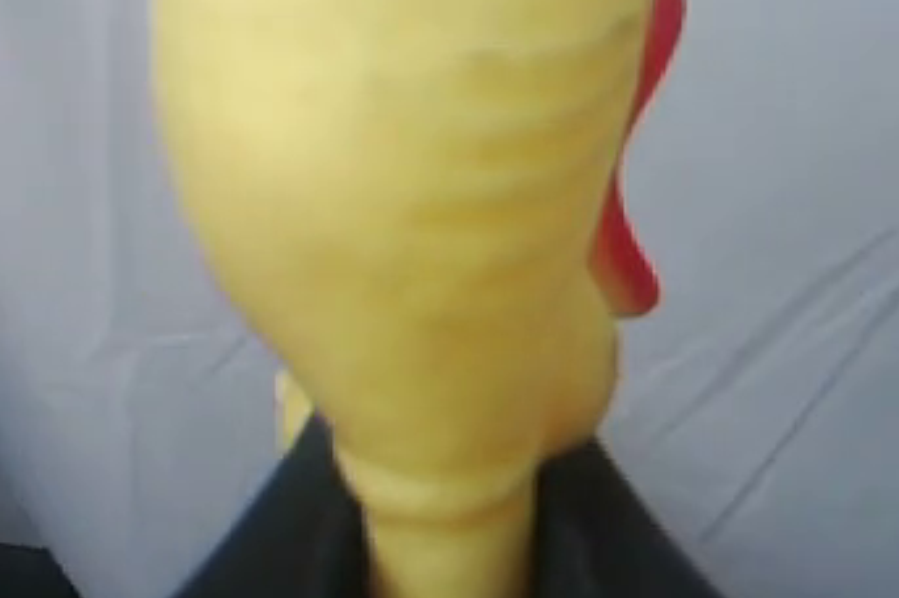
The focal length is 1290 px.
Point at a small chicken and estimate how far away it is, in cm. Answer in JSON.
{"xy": [420, 3], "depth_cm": 8.4}
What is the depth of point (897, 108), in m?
0.403
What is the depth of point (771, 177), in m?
0.418
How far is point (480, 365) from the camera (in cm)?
9.2
